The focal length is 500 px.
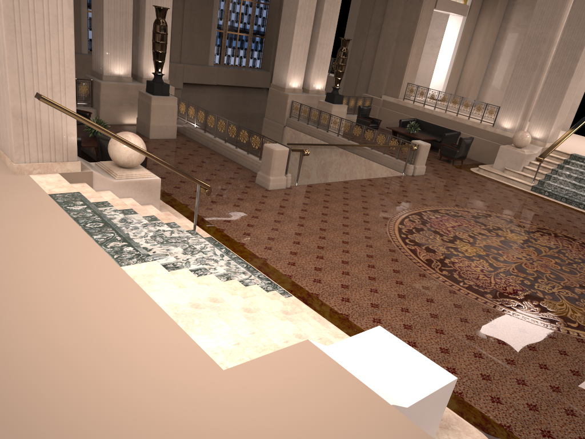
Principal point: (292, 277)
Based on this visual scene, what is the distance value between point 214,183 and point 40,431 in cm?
758

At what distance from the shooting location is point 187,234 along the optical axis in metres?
6.36

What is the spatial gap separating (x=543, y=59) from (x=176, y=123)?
10671 millimetres

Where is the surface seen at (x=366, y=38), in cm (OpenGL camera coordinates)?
(279, 901, -1901)

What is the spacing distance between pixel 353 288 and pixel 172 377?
13.1 feet

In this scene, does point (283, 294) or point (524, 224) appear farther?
point (524, 224)

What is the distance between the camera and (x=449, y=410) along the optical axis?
4.63 meters

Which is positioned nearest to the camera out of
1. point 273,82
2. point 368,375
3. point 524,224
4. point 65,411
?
point 65,411

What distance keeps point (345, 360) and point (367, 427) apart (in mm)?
870

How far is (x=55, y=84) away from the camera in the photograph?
5595 millimetres

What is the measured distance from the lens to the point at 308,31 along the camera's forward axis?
15358mm

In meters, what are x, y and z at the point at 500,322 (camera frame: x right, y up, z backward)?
(2.75, -0.60, -6.66)

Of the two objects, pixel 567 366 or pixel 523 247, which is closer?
pixel 567 366

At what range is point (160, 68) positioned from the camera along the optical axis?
1151cm

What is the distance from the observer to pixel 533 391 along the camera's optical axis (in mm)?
5390

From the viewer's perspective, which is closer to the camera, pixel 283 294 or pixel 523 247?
pixel 283 294

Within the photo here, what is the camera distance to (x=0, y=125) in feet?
19.1

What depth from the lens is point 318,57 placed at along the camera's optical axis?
1606 centimetres

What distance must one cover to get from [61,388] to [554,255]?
910cm

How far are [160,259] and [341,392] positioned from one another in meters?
2.38

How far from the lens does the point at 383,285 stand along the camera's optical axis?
7045mm

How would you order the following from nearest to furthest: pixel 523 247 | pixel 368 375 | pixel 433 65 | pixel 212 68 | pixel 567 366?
pixel 368 375
pixel 567 366
pixel 523 247
pixel 212 68
pixel 433 65

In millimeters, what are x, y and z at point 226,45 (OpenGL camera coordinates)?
(-2867, 10071, -21873)
